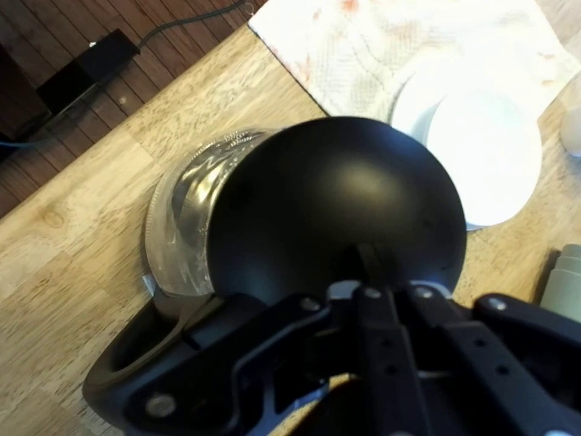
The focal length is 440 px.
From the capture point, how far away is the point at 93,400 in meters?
0.230

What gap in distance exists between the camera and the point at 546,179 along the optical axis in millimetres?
513

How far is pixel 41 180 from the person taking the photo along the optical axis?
1124 millimetres

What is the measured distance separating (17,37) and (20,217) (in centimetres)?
101.0

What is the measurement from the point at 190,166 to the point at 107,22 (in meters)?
1.051

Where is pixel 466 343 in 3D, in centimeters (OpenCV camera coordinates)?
(3.8, 2.7, 9.6)

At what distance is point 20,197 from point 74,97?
0.292 metres

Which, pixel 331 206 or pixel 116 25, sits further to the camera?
pixel 116 25

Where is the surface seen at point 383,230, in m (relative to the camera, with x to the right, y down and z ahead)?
(0.038, 0.005, 0.179)

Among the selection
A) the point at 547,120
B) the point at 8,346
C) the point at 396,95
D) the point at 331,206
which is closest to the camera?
the point at 331,206

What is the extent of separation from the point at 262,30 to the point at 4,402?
0.358 meters

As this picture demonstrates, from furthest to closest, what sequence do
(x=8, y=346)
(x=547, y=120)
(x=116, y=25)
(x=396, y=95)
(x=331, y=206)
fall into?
1. (x=116, y=25)
2. (x=547, y=120)
3. (x=396, y=95)
4. (x=8, y=346)
5. (x=331, y=206)

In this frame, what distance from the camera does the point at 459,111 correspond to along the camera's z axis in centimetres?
41.4

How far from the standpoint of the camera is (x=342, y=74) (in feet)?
1.355

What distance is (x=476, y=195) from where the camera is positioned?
422 mm

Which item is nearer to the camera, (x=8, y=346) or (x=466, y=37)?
(x=8, y=346)

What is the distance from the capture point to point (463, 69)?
1.499 ft

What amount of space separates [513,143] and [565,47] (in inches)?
7.06

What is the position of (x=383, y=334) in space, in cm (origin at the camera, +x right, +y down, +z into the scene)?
(2.1, 2.6, 10.0)

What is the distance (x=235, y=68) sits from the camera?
1.257ft

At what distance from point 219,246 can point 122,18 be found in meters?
1.206

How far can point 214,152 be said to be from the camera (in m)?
0.320

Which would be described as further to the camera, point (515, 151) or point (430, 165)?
point (515, 151)
